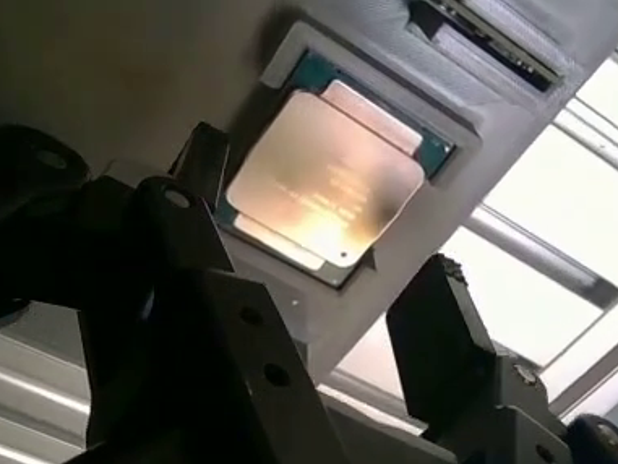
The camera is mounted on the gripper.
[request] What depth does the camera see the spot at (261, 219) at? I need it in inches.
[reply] 7 inches
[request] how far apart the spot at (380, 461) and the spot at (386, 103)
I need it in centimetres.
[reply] 10 centimetres
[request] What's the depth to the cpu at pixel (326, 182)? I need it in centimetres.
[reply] 17 centimetres
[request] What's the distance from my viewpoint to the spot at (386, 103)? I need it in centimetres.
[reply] 16 centimetres
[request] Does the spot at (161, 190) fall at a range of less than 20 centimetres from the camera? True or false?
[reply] true
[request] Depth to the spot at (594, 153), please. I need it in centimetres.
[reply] 19 centimetres
